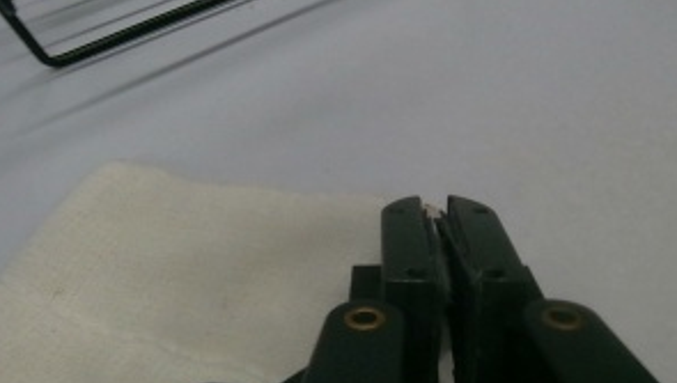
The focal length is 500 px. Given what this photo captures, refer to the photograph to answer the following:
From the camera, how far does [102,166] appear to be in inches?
7.08

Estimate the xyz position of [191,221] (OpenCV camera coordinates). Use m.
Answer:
(-0.045, 0.009, 0.158)

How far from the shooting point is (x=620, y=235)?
0.16 metres

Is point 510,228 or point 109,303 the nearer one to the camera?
point 109,303

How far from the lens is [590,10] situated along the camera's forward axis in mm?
219

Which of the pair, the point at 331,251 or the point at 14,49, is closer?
the point at 331,251

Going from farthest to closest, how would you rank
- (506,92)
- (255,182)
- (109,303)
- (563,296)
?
(506,92)
(255,182)
(563,296)
(109,303)

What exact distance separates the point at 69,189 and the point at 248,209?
63 mm

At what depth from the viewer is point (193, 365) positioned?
0.12 m

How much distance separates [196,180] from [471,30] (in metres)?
0.13

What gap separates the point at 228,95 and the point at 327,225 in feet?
0.24

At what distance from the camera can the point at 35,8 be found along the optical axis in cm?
22.4

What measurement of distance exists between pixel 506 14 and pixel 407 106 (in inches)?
2.82

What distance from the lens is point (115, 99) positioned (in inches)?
7.74

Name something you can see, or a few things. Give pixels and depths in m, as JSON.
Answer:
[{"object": "rack", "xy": [69, 5], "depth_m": 0.225}, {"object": "cream cloth", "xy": [129, 315], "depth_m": 0.127}]

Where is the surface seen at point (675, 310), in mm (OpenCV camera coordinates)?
(106, 37, 145)

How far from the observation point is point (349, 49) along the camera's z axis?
0.21m

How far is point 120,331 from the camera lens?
0.12 m
